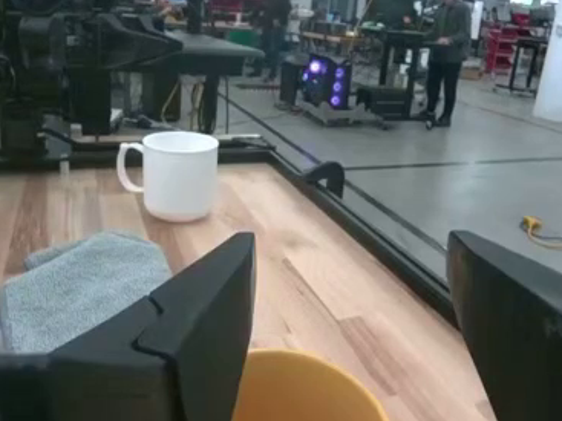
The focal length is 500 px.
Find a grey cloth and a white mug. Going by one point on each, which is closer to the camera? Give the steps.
Grey cloth: at (91, 276), depth ≈ 40.1 cm
White mug: at (178, 153), depth ≈ 53.9 cm
Compare the depths: 40.1 < 53.9
Answer: grey cloth
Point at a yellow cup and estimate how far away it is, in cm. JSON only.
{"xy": [300, 398], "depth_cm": 21.6}
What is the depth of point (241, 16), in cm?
561.3
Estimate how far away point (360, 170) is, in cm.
381.3
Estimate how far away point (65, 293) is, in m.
0.380
